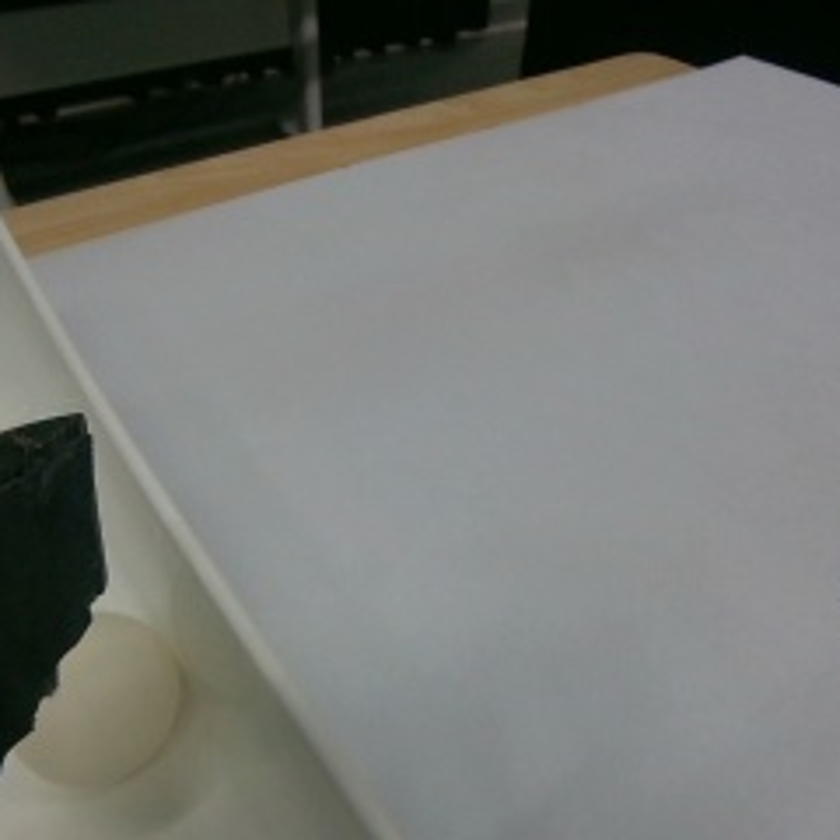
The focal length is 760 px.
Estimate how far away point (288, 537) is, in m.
0.252
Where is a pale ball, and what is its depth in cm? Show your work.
Pixel: (106, 701)
Edges: (70, 787), (151, 632)
Size in pixels = sqrt((151 - 70)^2 + (787 - 632)^2) = 175 px
True size ≈ 4.2 cm
Distance = focal length * true size / size in pixels = 760 * 4.2 / 175 = 18.2 cm
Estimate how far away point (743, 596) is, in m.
0.240
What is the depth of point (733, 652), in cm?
22.6
